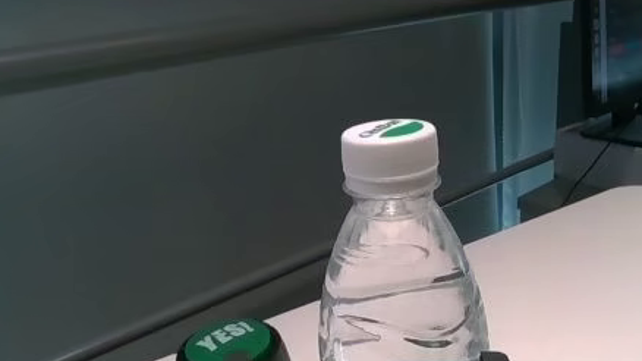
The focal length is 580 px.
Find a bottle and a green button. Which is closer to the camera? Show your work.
Bottle: at (403, 338), depth ≈ 19.2 cm
Green button: at (211, 344), depth ≈ 42.3 cm
Depths: 19.2 < 42.3
Closer: bottle
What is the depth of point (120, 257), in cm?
96.1
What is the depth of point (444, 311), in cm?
19.2
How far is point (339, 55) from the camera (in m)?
1.144
